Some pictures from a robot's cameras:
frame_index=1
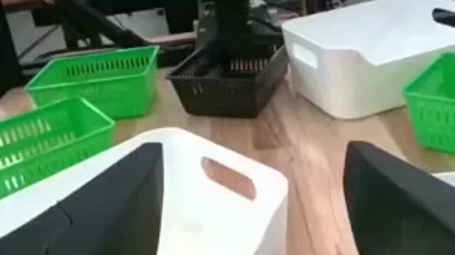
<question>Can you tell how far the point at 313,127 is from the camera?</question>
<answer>About 53.4 cm.</answer>
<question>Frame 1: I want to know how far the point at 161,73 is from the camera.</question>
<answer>About 76.5 cm.</answer>
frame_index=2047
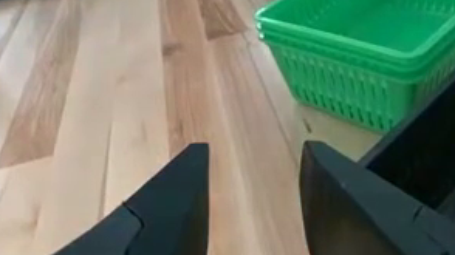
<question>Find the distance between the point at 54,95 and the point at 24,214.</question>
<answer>About 14.7 cm.</answer>
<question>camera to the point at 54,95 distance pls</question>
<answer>About 44.9 cm.</answer>
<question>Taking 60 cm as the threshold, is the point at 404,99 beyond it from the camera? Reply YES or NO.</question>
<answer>NO.</answer>
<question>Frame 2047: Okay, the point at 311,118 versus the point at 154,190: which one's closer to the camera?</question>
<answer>The point at 154,190.</answer>
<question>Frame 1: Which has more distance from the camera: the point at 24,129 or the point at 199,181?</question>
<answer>The point at 24,129.</answer>
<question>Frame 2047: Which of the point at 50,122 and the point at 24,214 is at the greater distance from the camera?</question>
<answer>The point at 50,122.</answer>
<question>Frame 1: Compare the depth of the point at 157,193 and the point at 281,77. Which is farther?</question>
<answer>The point at 281,77.</answer>
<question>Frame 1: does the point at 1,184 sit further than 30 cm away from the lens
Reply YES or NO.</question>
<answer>YES.</answer>
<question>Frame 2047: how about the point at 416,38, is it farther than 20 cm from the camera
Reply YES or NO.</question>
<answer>YES.</answer>
